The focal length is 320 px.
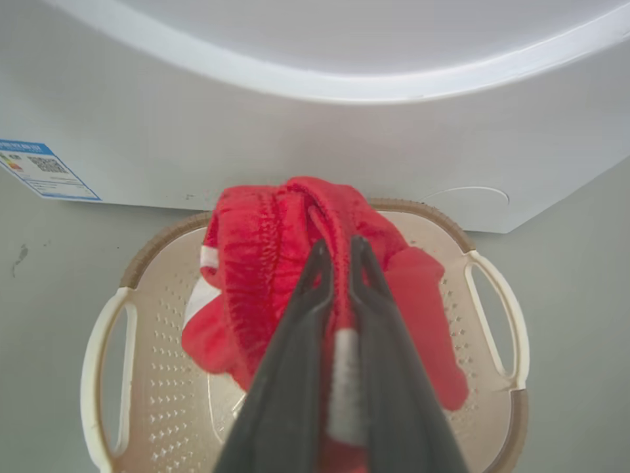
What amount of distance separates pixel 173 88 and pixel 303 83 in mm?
93

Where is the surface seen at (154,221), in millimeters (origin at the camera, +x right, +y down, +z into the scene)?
(-206, -19, 439)

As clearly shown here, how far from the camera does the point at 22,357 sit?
0.38m

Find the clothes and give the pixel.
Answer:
(272, 263)

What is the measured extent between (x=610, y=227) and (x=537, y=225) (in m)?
0.14

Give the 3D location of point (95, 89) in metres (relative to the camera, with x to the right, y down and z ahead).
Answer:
(-0.160, -0.108, 0.245)

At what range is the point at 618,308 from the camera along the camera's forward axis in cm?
43.9

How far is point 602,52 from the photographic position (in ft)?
0.59

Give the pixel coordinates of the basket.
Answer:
(493, 315)

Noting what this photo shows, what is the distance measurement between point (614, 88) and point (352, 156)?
8.09 inches

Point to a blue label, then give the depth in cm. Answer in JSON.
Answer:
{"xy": [35, 168], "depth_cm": 35.4}

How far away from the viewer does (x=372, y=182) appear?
33.6 cm

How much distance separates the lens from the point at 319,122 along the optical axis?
260 mm

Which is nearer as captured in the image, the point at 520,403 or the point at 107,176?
the point at 520,403

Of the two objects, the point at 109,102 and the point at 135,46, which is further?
the point at 109,102

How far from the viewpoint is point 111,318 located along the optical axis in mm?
234

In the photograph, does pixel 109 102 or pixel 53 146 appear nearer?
pixel 109 102

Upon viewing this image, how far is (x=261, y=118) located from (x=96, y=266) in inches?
11.86

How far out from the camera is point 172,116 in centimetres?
26.7

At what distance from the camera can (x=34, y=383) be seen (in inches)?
14.48
